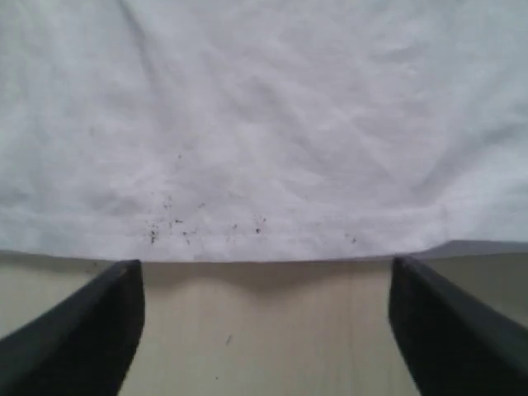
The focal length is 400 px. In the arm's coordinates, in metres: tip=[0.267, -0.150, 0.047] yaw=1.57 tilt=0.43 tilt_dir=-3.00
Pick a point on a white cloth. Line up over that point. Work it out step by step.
White cloth: at (175, 129)
Where the gripper would land: (274, 260)
Gap right in the image: about -0.047 m
Gap up in the image: about 0.061 m
Image right, in the arm's axes = (cos(yaw), sin(yaw)) = (cos(1.57), sin(1.57)) = (0.001, 1.000)
Image up, in the arm's axes = (-sin(yaw), cos(yaw)) = (-1.000, 0.001)
Move = gap right * image right + gap up * image up = -0.047 * (0.001, 1.000) + 0.061 * (-1.000, 0.001) = (-0.061, -0.047) m
Goal = tip + move = (0.267, -0.150) + (-0.061, -0.047) = (0.206, -0.197) m
Distance to move = sqrt((-0.061)^2 + (-0.047)^2) = 0.077 m
Lined up before the move (within 0.02 m)? 0.077 >= 0.02, so no
